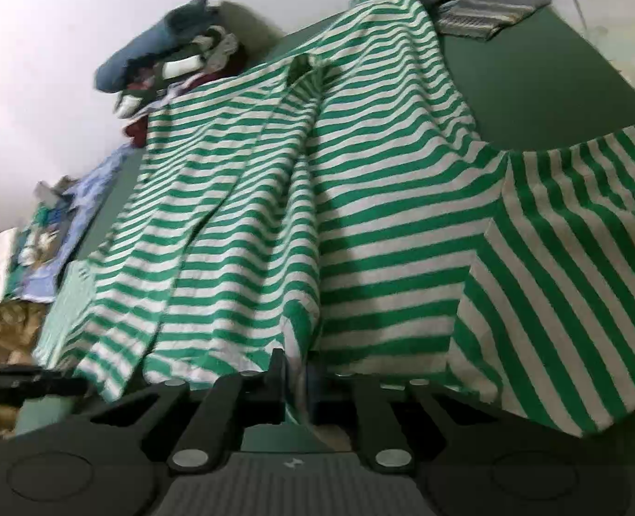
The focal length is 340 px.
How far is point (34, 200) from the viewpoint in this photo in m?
1.075

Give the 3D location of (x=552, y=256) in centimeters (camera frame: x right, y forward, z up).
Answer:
(12.4, 15.1, 0.2)

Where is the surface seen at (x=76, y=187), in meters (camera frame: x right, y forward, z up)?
(-0.712, 0.829, 0.221)

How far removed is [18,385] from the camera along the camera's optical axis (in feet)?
0.667

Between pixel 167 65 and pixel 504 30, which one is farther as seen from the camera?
pixel 167 65

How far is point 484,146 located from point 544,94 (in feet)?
0.318

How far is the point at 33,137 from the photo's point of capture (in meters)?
0.803

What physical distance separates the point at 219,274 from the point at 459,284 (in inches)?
6.31

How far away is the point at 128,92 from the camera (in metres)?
0.516

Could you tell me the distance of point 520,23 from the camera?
0.915 feet

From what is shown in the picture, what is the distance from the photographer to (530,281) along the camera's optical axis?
0.152 metres

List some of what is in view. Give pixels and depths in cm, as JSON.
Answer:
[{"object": "grey striped garment", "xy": [478, 5], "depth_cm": 32.3}]

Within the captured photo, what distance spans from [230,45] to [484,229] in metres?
0.592

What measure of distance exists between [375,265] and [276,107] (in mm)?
223

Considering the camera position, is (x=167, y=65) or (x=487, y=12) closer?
(x=487, y=12)

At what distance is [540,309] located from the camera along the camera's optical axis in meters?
0.142

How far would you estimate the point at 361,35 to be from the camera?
0.361 metres

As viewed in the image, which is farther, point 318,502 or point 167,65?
point 167,65
